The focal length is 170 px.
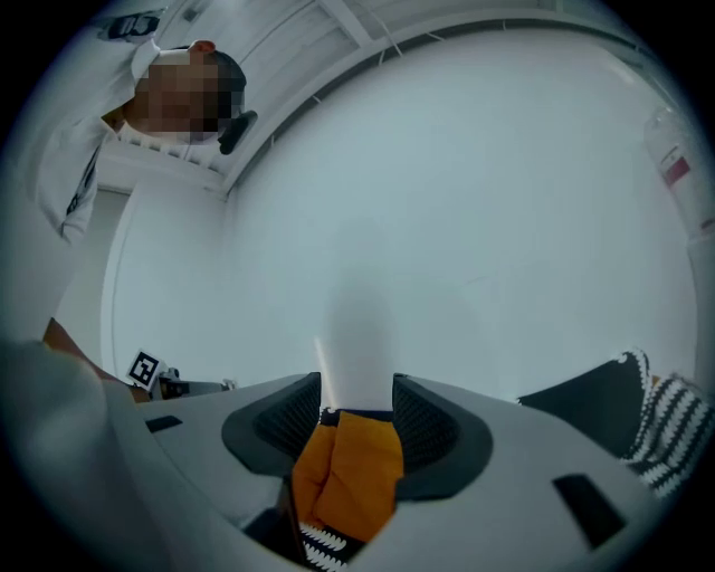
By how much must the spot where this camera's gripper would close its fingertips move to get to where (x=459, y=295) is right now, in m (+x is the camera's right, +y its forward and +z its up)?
(0.316, 0.351, 0.036)

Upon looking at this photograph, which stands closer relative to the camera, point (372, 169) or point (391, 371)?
point (391, 371)

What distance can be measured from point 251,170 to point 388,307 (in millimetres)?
2021

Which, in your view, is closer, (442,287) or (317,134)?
(442,287)

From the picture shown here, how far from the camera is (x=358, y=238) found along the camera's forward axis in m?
0.665

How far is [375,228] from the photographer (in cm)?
62.5

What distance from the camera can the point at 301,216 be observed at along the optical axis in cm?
87.1

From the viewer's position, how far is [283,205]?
986 millimetres

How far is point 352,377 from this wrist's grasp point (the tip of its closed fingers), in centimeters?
59.9

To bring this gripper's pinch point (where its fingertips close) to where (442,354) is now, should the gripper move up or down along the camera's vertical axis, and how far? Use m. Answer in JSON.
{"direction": "down", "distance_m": 0.147}

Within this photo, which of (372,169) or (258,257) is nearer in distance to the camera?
(372,169)

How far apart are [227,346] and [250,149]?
71.72 inches

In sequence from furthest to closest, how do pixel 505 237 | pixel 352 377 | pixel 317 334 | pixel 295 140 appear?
1. pixel 295 140
2. pixel 317 334
3. pixel 352 377
4. pixel 505 237

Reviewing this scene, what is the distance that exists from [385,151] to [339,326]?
2.626 ft

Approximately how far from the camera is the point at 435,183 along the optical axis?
0.511 metres

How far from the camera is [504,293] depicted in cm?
38.8

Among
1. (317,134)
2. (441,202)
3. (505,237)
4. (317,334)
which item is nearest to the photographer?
(505,237)

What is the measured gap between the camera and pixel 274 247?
0.982 metres

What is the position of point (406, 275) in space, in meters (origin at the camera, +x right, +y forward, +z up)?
(0.168, 0.551, 0.048)

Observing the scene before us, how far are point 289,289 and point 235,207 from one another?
4.812 ft

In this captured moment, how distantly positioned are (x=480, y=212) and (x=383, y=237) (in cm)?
34.1

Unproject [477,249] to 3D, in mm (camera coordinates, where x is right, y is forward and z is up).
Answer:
(365, 436, 121)

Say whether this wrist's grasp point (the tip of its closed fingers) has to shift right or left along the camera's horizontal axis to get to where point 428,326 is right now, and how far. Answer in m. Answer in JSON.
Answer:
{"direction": "right", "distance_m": 0.234}

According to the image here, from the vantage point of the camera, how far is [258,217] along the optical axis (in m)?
1.154

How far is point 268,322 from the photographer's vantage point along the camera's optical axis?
950 millimetres

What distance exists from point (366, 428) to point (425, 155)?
996 millimetres

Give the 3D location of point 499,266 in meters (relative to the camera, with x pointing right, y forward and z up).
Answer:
(0.416, 0.399, 0.068)
